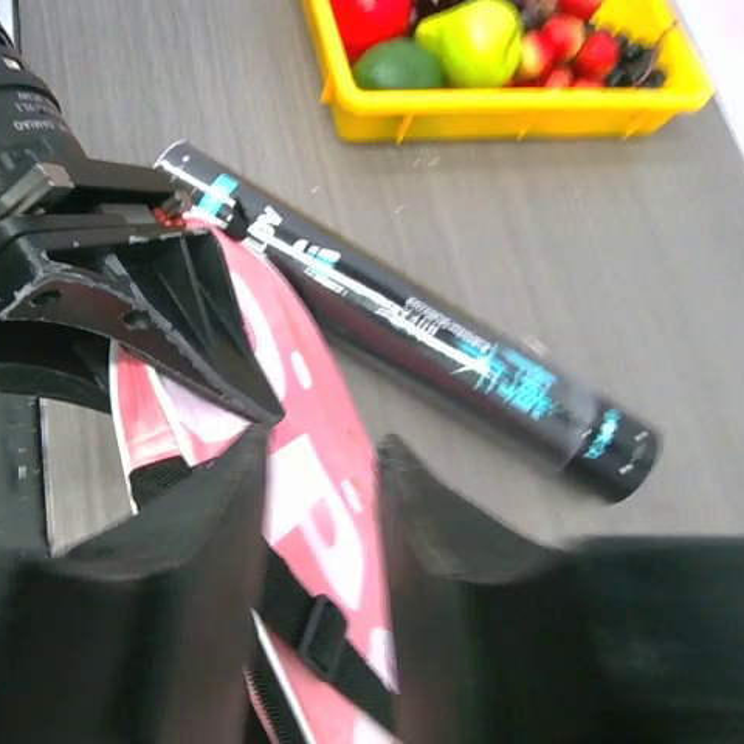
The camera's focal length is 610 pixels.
Tell me which way, left or right, the TCP should go for the glossy tube at 357,298.
right
How far from the tips of my gripper is the black webbing strap at 309,623 (inches)?
3.3 inches
Quick check: fingertips to the glossy tube at 357,298, along the approach axis, how far (inches)?
8.5 inches
